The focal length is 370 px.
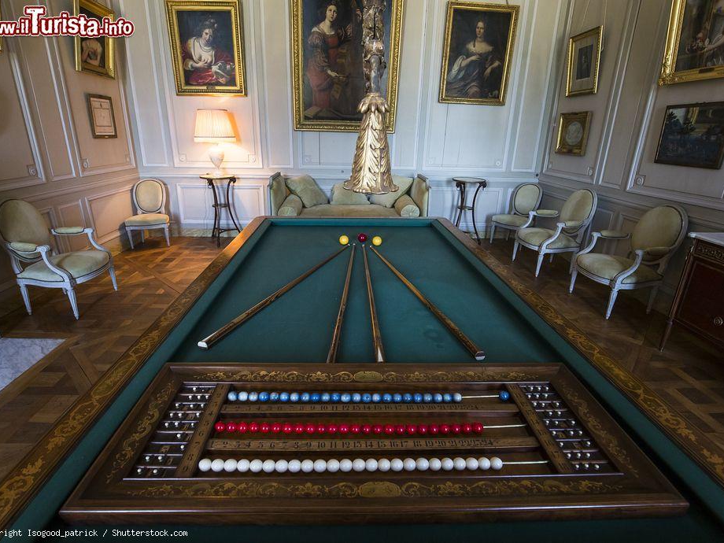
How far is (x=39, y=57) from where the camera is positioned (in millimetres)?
3472

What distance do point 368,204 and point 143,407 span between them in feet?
14.3

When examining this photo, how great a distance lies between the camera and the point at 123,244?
15.6 ft

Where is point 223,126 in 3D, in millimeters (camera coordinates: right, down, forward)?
(-1672, -1761, 4557)

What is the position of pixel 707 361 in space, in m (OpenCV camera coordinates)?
(2.40, 0.62, 2.57)

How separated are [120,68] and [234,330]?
16.3ft

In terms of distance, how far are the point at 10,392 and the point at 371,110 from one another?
8.17 feet

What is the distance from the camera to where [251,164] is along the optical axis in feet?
16.7

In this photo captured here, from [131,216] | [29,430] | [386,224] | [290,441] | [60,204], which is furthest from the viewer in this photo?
[131,216]

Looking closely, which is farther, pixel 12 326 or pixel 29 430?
pixel 12 326

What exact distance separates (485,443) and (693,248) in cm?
254

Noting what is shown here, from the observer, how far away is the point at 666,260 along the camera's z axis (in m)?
3.08

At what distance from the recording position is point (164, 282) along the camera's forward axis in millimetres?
3707

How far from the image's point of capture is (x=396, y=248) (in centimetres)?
229

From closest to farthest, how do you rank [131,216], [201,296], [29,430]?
[201,296] < [29,430] < [131,216]

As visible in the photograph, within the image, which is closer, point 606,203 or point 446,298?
point 446,298

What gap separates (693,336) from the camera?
270 centimetres

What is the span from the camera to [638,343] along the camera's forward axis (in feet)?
9.17

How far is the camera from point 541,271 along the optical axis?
167 inches

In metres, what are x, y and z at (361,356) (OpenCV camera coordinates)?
(0.00, 0.27, 1.18)

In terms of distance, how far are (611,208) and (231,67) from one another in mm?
4699

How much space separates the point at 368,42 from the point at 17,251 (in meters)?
3.18

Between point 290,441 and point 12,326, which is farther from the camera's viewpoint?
point 12,326
